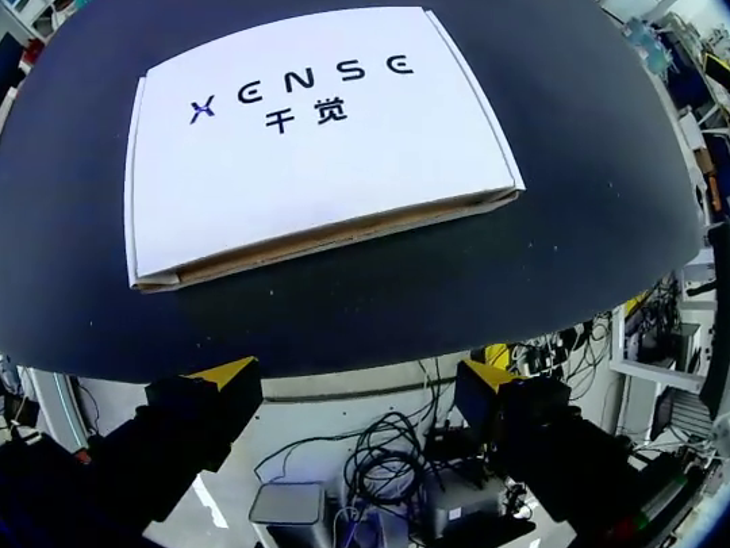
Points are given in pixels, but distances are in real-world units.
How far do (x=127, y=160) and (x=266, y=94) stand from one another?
8.6 cm

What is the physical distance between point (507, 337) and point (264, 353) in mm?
145

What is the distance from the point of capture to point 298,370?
0.149m

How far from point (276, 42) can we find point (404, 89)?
0.079 m

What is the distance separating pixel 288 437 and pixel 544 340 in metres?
0.990

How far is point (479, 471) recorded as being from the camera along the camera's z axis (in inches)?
28.30

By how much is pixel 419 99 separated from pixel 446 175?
41 mm

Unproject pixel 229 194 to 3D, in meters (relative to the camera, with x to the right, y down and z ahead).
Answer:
(-0.058, -0.034, 0.109)

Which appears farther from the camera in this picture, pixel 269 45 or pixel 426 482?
pixel 426 482

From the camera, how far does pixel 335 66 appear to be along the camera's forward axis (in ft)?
0.376

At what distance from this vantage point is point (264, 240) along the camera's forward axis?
0.109m

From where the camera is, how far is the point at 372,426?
0.795 metres

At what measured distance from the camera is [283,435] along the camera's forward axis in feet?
2.543

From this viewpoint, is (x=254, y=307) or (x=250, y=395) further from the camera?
(x=254, y=307)

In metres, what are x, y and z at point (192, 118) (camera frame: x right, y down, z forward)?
(-0.086, -0.077, 0.108)

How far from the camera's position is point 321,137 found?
0.112m

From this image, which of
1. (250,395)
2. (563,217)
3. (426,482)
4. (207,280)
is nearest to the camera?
(250,395)

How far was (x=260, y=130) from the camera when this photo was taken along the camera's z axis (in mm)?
110

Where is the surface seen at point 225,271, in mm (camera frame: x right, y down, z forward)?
(-71, -1, 132)

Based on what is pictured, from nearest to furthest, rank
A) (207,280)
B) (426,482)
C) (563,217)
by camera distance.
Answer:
(207,280), (563,217), (426,482)

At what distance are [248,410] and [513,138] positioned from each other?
219mm

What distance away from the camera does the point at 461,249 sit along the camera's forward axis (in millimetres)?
158

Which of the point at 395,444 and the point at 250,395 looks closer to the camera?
the point at 250,395
